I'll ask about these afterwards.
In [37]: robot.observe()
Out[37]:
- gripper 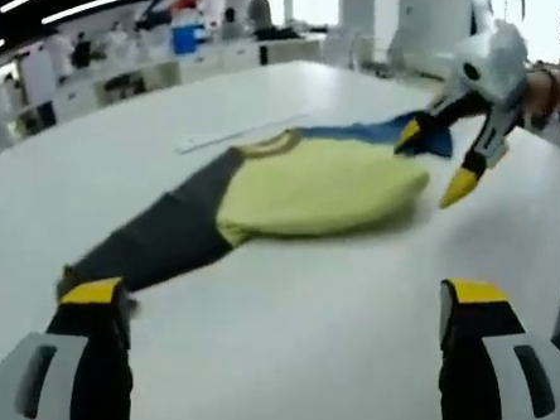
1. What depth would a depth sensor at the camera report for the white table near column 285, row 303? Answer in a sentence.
The distance between the lens and the white table near column 285, row 303 is 222 millimeters.
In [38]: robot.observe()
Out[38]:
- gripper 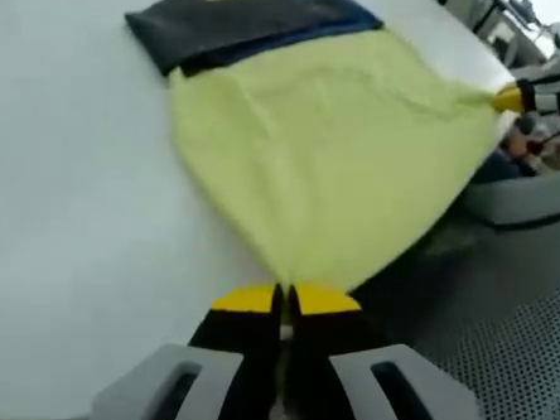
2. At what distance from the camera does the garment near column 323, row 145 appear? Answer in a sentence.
The camera depth at the garment near column 323, row 145 is 222 millimeters.
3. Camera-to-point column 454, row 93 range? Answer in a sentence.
In this image, the depth of point column 454, row 93 is roughly 293 millimeters.
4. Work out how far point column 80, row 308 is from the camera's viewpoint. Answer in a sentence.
Seen from the camera, point column 80, row 308 lies at a depth of 145 millimeters.
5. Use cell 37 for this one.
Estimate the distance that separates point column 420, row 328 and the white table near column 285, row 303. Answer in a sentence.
The segment joining point column 420, row 328 and the white table near column 285, row 303 has a length of 118 millimeters.
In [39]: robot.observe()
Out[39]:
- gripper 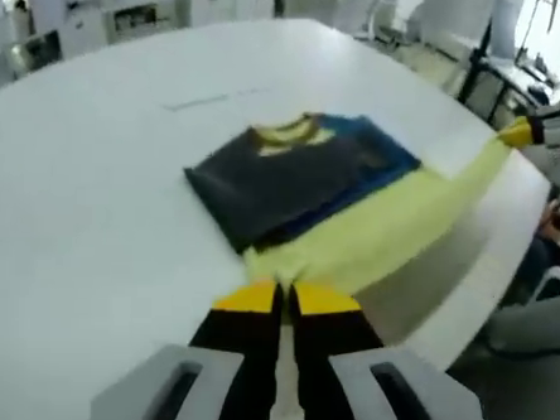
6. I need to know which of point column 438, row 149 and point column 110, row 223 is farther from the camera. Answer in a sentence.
Given point column 438, row 149 and point column 110, row 223, the farther one from the lens is point column 438, row 149.
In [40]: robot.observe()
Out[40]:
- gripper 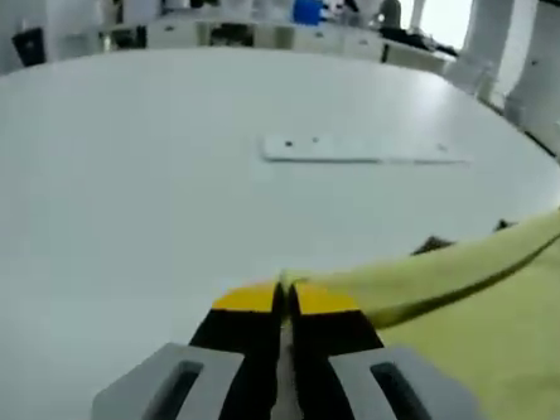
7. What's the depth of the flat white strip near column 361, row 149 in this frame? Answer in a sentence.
The camera's distance to the flat white strip near column 361, row 149 comes out to 290 millimeters.
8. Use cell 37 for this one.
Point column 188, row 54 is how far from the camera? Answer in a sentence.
Measured from the camera, point column 188, row 54 is 1878 millimeters away.
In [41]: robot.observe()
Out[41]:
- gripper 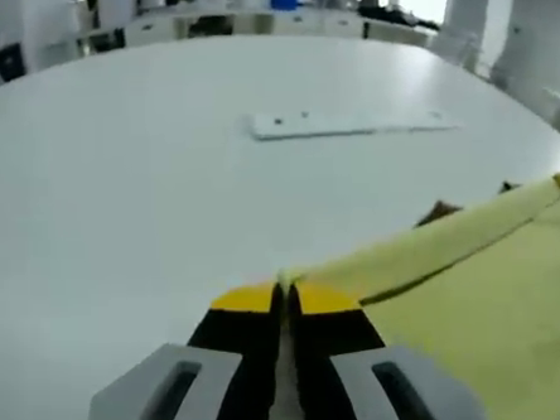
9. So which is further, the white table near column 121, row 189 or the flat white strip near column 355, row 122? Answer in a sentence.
Between the white table near column 121, row 189 and the flat white strip near column 355, row 122, the one lying at greater depth is the flat white strip.
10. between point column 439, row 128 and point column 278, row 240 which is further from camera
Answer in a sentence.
Of point column 439, row 128 and point column 278, row 240, the more distant from the viewpoint is point column 439, row 128.
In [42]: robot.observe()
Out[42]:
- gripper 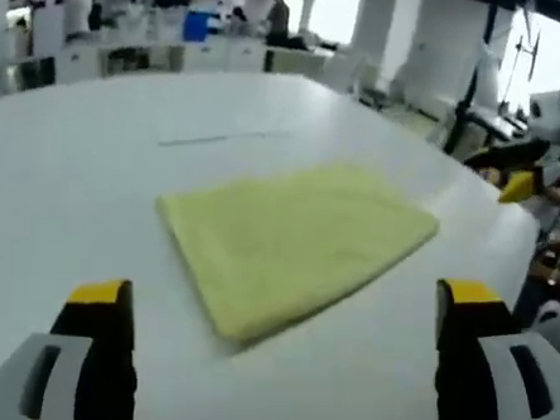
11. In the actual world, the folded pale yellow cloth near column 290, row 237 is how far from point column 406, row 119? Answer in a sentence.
The real-world distance between the folded pale yellow cloth near column 290, row 237 and point column 406, row 119 is approximately 4036 millimeters.
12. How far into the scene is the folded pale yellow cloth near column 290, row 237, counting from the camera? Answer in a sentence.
The photo places the folded pale yellow cloth near column 290, row 237 at a depth of 329 millimeters.
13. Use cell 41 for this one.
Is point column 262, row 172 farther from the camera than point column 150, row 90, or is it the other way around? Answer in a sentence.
Between point column 150, row 90 and point column 262, row 172, the one that lies farther from the camera is point column 150, row 90.
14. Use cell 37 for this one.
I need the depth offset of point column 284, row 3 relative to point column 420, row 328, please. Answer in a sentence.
Relative to the camera, point column 284, row 3 is deeper than point column 420, row 328 by 4378 millimeters.
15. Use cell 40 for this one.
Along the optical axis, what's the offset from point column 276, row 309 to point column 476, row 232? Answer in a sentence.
Point column 476, row 232 is more remote from the camera than point column 276, row 309 by 104 millimeters.
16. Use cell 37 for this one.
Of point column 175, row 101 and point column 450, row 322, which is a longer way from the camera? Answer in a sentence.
Of point column 175, row 101 and point column 450, row 322, the one farther from the camera is point column 175, row 101.
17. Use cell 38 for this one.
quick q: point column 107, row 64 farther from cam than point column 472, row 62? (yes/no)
no
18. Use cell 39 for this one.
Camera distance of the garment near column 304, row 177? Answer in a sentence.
From the lens, the garment near column 304, row 177 is about 363 millimeters away.
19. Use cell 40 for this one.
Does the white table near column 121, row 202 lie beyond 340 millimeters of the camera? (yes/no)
no
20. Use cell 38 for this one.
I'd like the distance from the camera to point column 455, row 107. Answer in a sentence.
Measured from the camera, point column 455, row 107 is 285 millimeters away.
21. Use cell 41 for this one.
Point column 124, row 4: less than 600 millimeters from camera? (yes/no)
no
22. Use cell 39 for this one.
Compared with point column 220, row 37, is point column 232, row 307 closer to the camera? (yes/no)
yes
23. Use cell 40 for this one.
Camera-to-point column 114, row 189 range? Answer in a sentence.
Point column 114, row 189 lies at roughly 198 millimeters from the camera.
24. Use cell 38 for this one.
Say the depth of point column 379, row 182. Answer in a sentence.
By my estimate, point column 379, row 182 is 217 millimeters from the camera.
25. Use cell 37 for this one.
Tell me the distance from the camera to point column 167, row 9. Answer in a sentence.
The range from the camera to point column 167, row 9 is 4205 millimeters.
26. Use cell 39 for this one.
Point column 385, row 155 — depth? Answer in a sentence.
Measured from the camera, point column 385, row 155 is 413 millimeters away.
